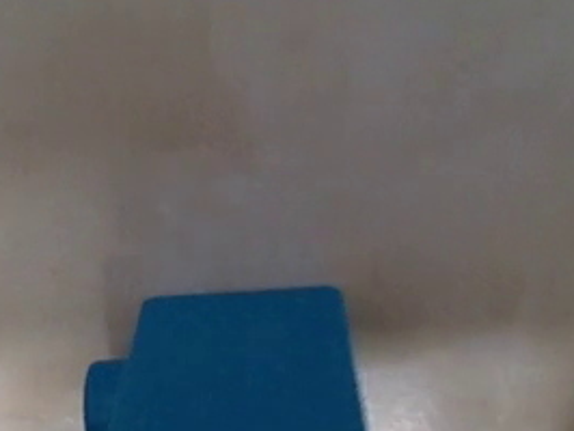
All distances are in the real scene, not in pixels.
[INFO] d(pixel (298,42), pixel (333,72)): 0.4 centimetres.
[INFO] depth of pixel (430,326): 8.3 centimetres.
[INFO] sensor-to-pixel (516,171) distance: 7.8 centimetres.
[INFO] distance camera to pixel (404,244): 8.0 centimetres.
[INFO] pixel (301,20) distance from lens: 7.2 centimetres.
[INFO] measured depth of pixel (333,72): 7.4 centimetres.
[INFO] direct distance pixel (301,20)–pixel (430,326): 3.2 centimetres.
